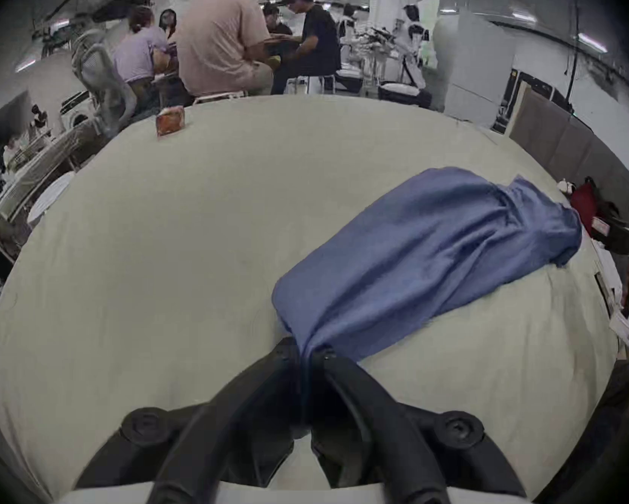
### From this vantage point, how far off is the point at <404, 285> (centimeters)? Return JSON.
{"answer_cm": 15.2}

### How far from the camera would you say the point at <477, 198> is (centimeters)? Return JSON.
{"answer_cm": 21.8}

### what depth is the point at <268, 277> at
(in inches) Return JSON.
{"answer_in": 8.3}

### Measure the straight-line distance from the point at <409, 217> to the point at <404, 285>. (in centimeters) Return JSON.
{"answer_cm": 7.7}

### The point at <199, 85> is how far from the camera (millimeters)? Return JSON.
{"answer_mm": 828}

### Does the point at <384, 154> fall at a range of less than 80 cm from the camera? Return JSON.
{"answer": true}

